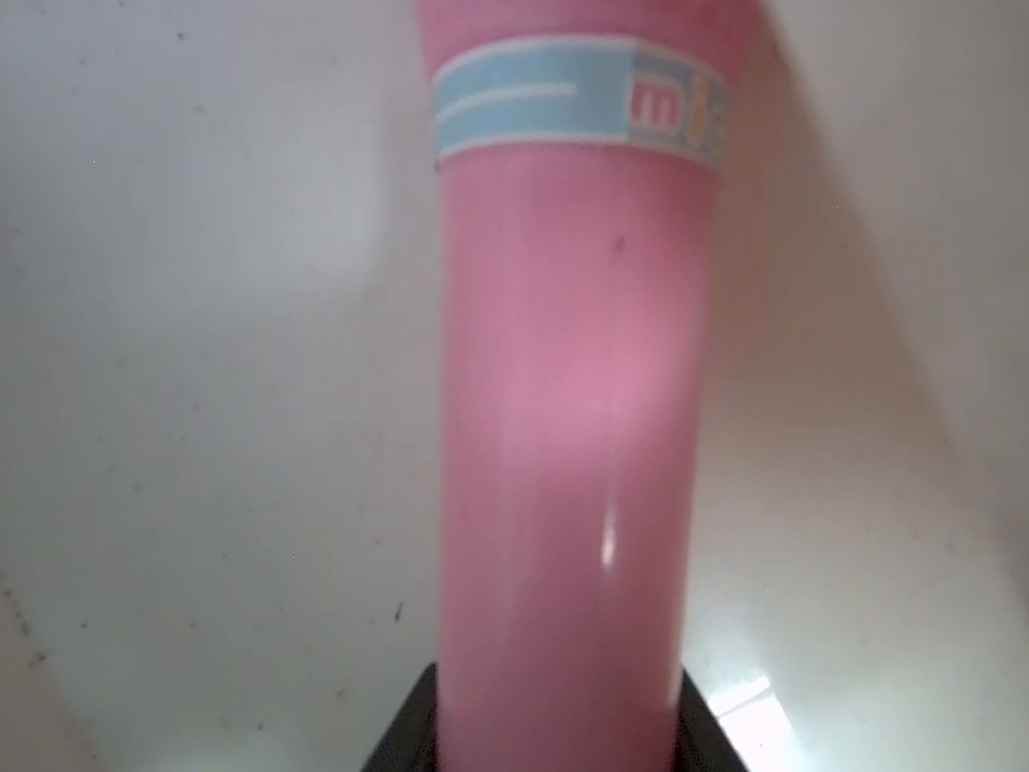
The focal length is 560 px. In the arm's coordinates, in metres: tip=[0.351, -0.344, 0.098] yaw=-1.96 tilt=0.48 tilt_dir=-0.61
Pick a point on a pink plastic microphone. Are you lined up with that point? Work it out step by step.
Pink plastic microphone: at (554, 126)
Spot straight below the gripper: (558, 693)
Gap right in the image ≈ -0.003 m
Gap up in the image ≈ 0.076 m
Image right, in the arm's axes = (cos(yaw), sin(yaw)) = (cos(-1.96), sin(-1.96)) = (-0.379, -0.925)
Image up, in the arm's axes = (-sin(yaw), cos(yaw)) = (0.925, -0.379)
Move = gap right × image right + gap up × image up = -0.003 × (-0.379, -0.925) + 0.076 × (0.925, -0.379) = (0.071, -0.026) m
Goal = tip + move = (0.351, -0.344) + (0.071, -0.026) = (0.422, -0.370) m
Distance to move = √(0.071² + (-0.026)²) = 0.076 m
Lined up (within 0.02 m)? 0.076 ≥ 0.02, so no
